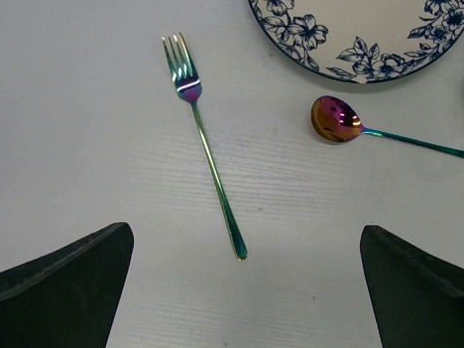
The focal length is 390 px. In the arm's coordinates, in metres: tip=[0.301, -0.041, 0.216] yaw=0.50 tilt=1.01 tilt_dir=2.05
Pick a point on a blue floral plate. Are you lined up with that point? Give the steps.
Blue floral plate: at (362, 13)
Spot straight below the gripper: (246, 233)
Gap right in the image ≈ 0.108 m
Gap up in the image ≈ 0.208 m
Image right, in the arm's axes = (cos(yaw), sin(yaw)) = (cos(0.50), sin(0.50)) = (0.878, 0.479)
Image up, in the arm's axes = (-sin(yaw), cos(yaw)) = (-0.479, 0.878)
Move = gap right · image right + gap up · image up = 0.108 · (0.878, 0.479) + 0.208 · (-0.479, 0.878) = (-0.005, 0.234) m
Target = tip + move = (0.301, -0.041) + (-0.005, 0.234) = (0.296, 0.193) m
Length of the move = √((-0.005)² + 0.234²) = 0.234 m
Lined up (within 0.02 m)? 0.234 ≥ 0.02, so no
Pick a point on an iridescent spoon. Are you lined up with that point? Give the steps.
Iridescent spoon: at (336, 121)
Spot straight below the gripper: (246, 233)
Gap right in the image ≈ 0.076 m
Gap up in the image ≈ 0.096 m
Image right, in the arm's axes = (cos(yaw), sin(yaw)) = (cos(0.50), sin(0.50)) = (0.878, 0.479)
Image up, in the arm's axes = (-sin(yaw), cos(yaw)) = (-0.479, 0.878)
Move = gap right · image right + gap up · image up = 0.076 · (0.878, 0.479) + 0.096 · (-0.479, 0.878) = (0.021, 0.121) m
Target = tip + move = (0.301, -0.041) + (0.021, 0.121) = (0.322, 0.080) m
Length of the move = √(0.021² + 0.121²) = 0.123 m
Lined up (within 0.02 m)? 0.123 ≥ 0.02, so no
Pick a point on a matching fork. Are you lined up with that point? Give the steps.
Matching fork: at (186, 79)
Spot straight below the gripper: (246, 233)
Gap right in the image ≈ -0.057 m
Gap up in the image ≈ 0.140 m
Image right, in the arm's axes = (cos(yaw), sin(yaw)) = (cos(0.50), sin(0.50)) = (0.878, 0.479)
Image up, in the arm's axes = (-sin(yaw), cos(yaw)) = (-0.479, 0.878)
Move = gap right · image right + gap up · image up = -0.057 · (0.878, 0.479) + 0.140 · (-0.479, 0.878) = (-0.117, 0.096) m
Target = tip + move = (0.301, -0.041) + (-0.117, 0.096) = (0.184, 0.055) m
Length of the move = √((-0.117)² + 0.096²) = 0.151 m
Lined up (within 0.02 m)? 0.151 ≥ 0.02, so no
